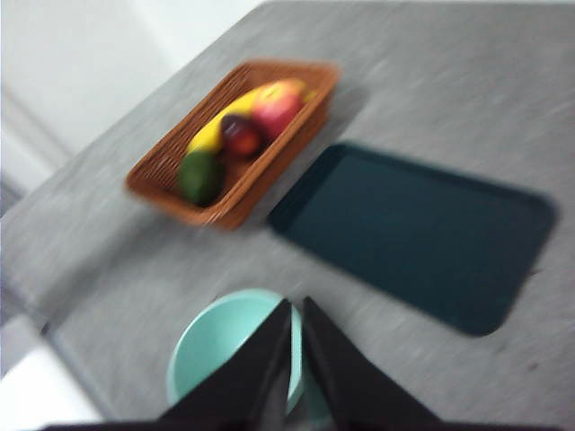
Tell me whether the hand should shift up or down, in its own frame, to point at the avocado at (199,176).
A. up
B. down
B
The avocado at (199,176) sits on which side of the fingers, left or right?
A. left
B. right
A
